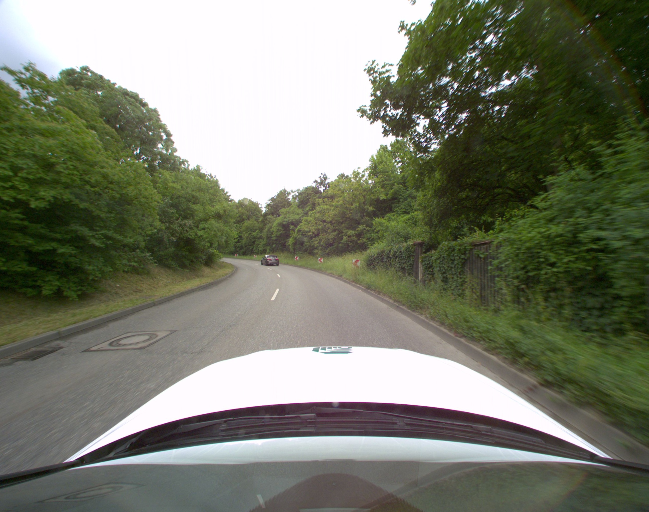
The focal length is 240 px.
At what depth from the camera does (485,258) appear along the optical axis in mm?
5482

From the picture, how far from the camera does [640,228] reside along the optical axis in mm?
2856

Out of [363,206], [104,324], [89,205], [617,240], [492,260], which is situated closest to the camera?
[617,240]

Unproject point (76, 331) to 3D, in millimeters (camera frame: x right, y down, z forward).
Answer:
(-5283, 1597, 5086)

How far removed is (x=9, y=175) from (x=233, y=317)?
5.11m

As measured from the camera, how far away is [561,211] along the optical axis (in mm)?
3542

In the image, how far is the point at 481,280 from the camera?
556 cm

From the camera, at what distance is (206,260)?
20.1 m

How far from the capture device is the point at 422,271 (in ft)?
27.7

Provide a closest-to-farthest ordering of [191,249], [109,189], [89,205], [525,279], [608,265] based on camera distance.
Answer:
[608,265]
[525,279]
[89,205]
[109,189]
[191,249]

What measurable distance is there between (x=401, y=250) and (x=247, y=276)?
12011 millimetres

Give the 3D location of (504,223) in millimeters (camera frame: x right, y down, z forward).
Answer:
(3024, -523, 4189)

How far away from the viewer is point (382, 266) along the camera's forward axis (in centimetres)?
1190

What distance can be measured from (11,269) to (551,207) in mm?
10932

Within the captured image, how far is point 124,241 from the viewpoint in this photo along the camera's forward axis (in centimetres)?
764

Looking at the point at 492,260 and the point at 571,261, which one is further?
the point at 492,260

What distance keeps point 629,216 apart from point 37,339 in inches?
350

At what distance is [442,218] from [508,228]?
5.00 m

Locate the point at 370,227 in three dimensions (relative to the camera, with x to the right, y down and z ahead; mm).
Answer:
(4242, -2701, 24609)

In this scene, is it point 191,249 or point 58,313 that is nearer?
point 58,313

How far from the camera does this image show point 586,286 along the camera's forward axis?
323cm

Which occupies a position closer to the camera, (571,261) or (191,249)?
(571,261)

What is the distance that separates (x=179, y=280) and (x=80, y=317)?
7.63 meters
